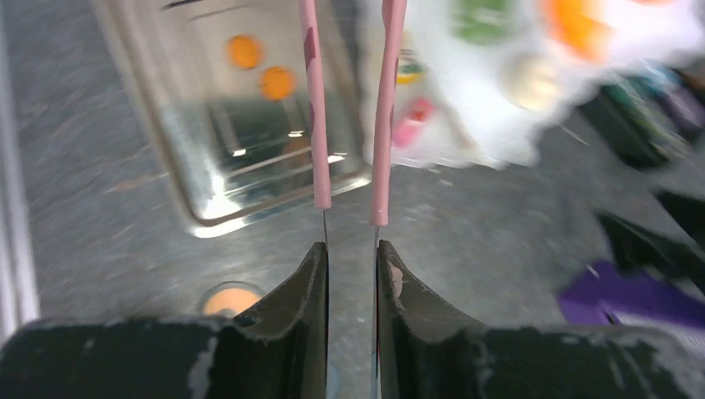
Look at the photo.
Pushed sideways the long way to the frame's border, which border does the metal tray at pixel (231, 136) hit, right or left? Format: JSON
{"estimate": "right"}
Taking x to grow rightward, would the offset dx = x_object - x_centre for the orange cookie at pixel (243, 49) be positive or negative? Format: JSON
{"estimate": "negative"}
